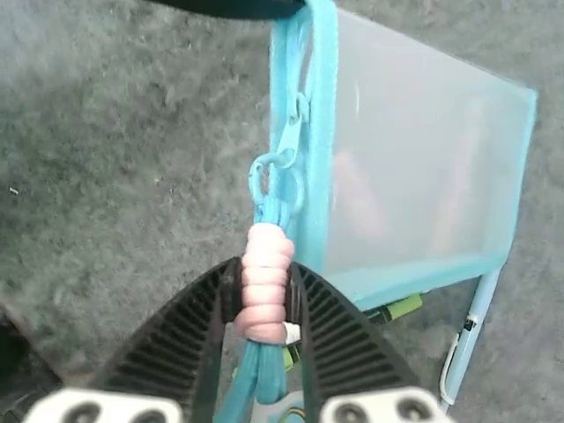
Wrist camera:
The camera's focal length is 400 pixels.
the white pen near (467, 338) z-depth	0.290 meters
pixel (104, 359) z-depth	0.253 meters
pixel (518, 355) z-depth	0.307 meters
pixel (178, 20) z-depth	0.249 meters
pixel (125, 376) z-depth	0.082 meters
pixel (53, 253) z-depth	0.245 meters
